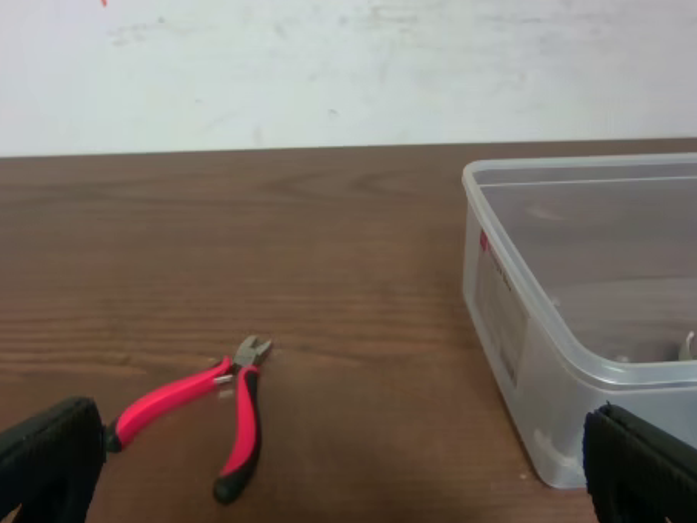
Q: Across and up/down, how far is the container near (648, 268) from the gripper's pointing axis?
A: Move the gripper 23.5 cm right and 11.0 cm down.
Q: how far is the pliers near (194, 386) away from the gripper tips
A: 22.2 cm away.
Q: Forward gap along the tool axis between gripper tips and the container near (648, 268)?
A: About 27.1 cm.
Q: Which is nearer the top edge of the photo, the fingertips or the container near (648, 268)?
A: The container near (648, 268) is nearer the top of the photo than the fingertips.
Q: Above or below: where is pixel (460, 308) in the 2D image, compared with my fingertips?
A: In the 2D image, pixel (460, 308) is above the fingertips.
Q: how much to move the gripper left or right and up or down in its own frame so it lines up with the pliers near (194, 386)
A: Aligning the claw with the pliers near (194, 386) in the gripper frame takes 8.9 cm left and 12.9 cm down.
